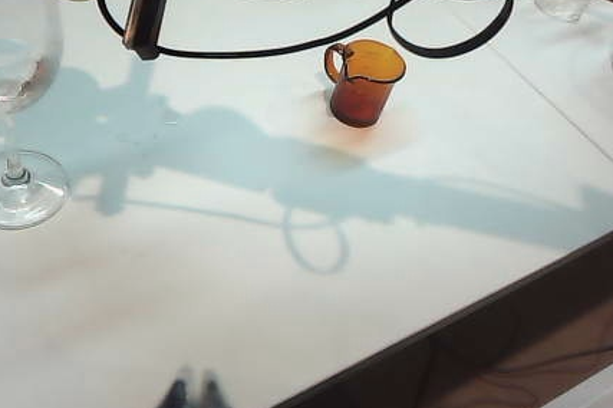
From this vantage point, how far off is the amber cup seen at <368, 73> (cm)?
~57.6 cm
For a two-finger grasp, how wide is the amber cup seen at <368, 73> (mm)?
~60 mm
